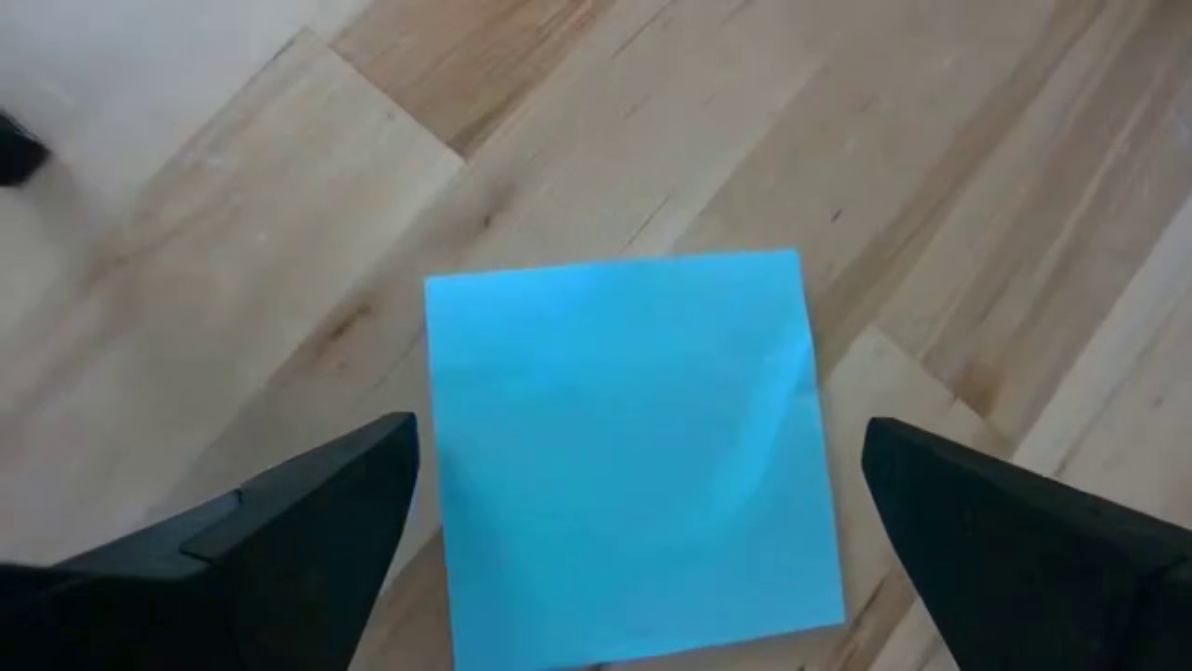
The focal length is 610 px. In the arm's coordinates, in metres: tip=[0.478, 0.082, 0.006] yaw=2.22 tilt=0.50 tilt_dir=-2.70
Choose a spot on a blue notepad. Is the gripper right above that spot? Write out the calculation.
Blue notepad: pixel (639, 532)
Where the gripper would land: (648, 445)
Gap right in the picture ≈ -0.001 m
Gap up in the picture ≈ -0.017 m
Picture right, in the arm's axes = (cos(yaw), sin(yaw)) = (cos(2.22), sin(2.22)) = (-0.605, 0.797)
Picture up, in the arm's axes = (-sin(yaw), cos(yaw)) = (-0.797, -0.605)
Move = gap right × picture right + gap up × picture up = -0.001 × (-0.605, 0.797) + (-0.017) × (-0.797, -0.605) = (0.014, 0.009) m
Target = tip + move = (0.478, 0.082) + (0.014, 0.009) = (0.492, 0.091) m
Distance to move = √(0.014² + 0.009²) = 0.017 m
Lined up (within 0.02 m)? 0.017 < 0.02, so yes
